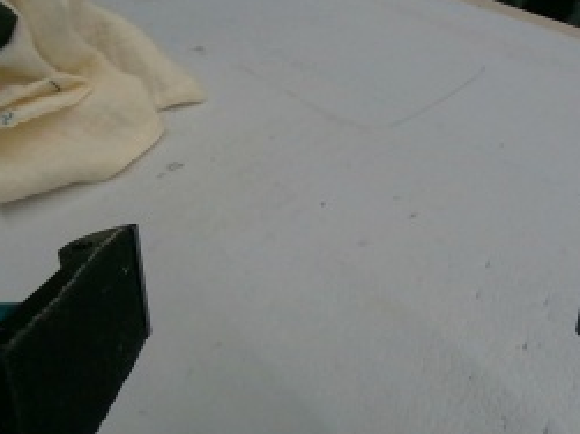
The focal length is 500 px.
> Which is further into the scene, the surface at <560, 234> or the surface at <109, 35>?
the surface at <109, 35>
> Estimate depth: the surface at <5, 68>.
25.0 cm
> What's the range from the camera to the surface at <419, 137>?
29.3 cm
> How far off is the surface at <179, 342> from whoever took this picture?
18.9 cm
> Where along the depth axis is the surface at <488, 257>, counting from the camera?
22.3 cm
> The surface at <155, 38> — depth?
38.8 cm
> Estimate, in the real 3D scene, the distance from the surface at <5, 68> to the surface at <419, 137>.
22.0 cm
